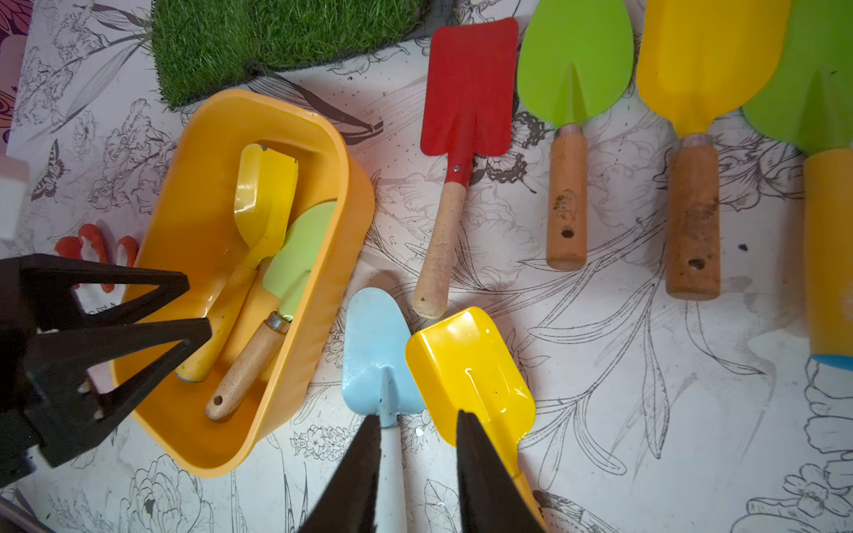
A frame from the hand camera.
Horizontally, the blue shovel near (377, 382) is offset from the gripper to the left.
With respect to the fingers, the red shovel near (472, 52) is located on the right.
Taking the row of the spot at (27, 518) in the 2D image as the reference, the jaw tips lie above it.
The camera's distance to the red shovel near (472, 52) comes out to 22.0 cm.
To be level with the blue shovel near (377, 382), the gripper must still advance 10.6 cm.
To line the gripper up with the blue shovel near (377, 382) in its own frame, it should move 3.3 cm to the left and 9.4 cm down.
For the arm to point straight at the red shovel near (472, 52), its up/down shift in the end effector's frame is 11.8 cm up.
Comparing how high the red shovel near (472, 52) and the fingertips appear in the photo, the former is higher.
